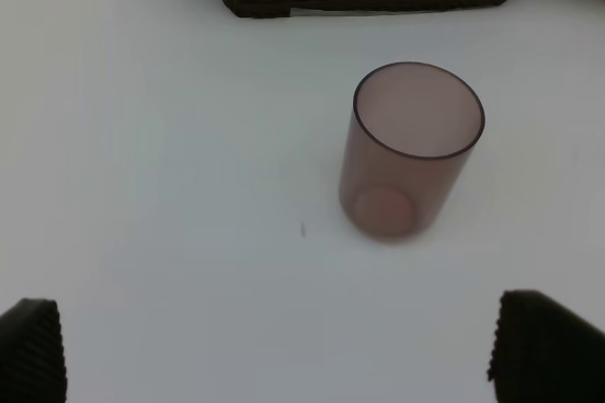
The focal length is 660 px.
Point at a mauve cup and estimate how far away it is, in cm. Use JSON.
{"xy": [419, 117], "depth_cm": 38.9}
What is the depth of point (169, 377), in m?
0.354
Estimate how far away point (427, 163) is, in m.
0.332
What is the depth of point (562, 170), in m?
0.449
